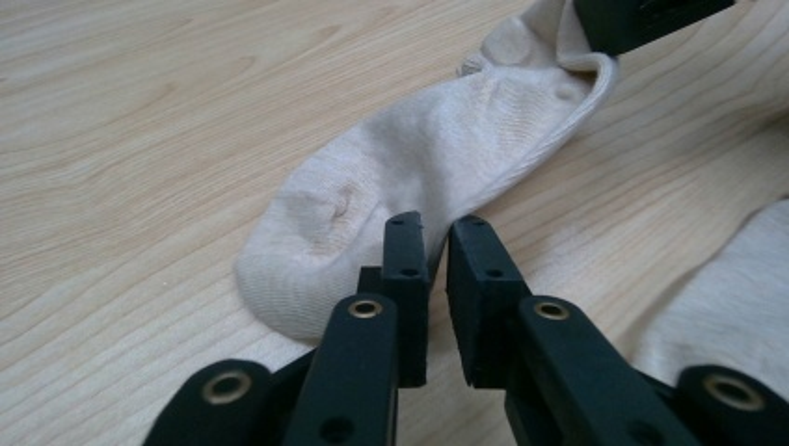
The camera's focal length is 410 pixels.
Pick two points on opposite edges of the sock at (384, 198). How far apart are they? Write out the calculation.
True span ≈ 13.0 cm
Endpoints: (242, 298), (593, 53)
Span in the image = √((593 − 242)² + (298 − 53)²) = 428 px
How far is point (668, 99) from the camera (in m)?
0.175
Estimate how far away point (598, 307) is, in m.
0.122
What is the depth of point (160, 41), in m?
0.228
